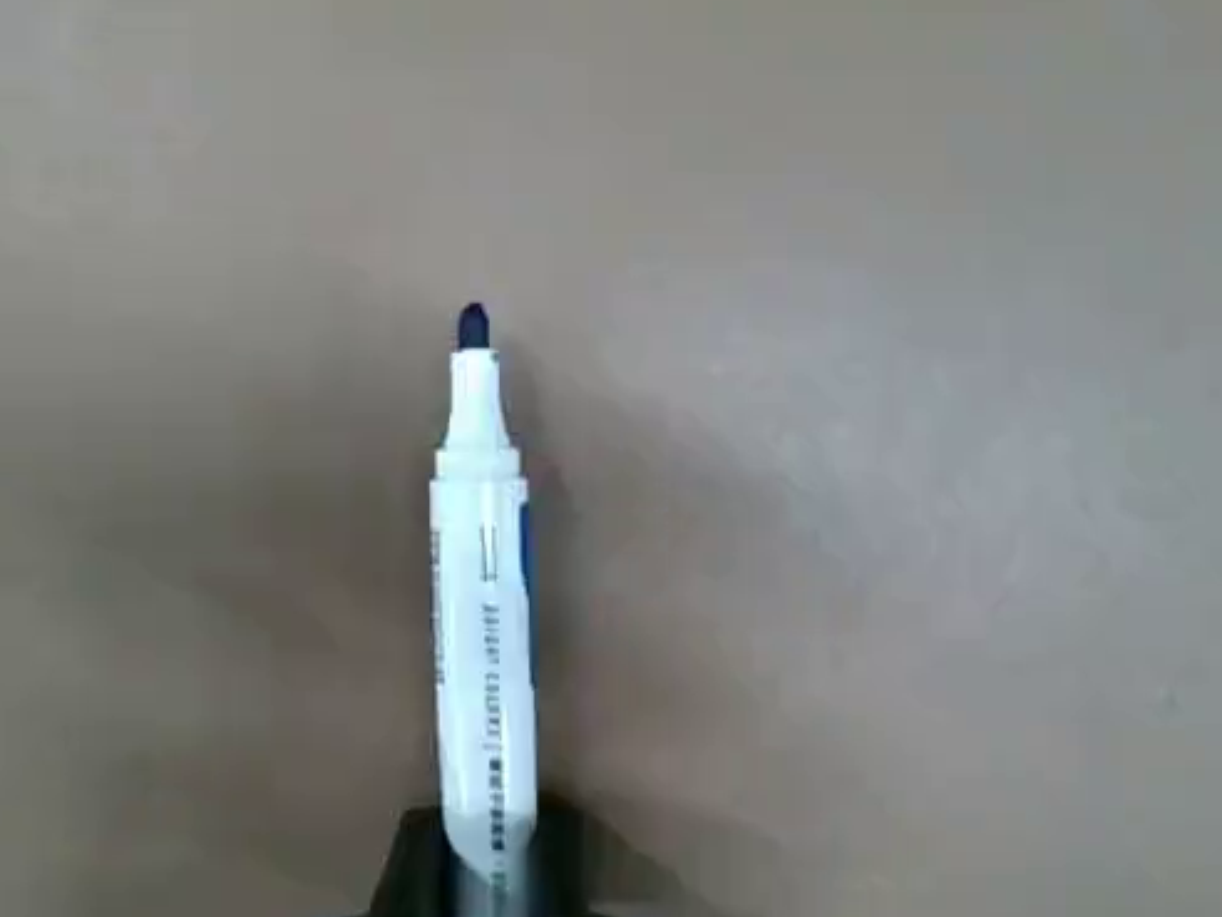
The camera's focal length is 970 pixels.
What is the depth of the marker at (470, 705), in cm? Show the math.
Physical size ≈ 1.4 cm
Edges: (434, 707), (534, 704)
Size in pixels = √((534 - 434)² + (707 - 704)²) = 100 px
Distance from the camera = focal length · physical size / size in pixels = 970 · 1.4 / 100 = 13.6 cm
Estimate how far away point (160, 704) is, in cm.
15.8
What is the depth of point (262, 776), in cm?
15.7
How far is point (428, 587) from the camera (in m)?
0.153
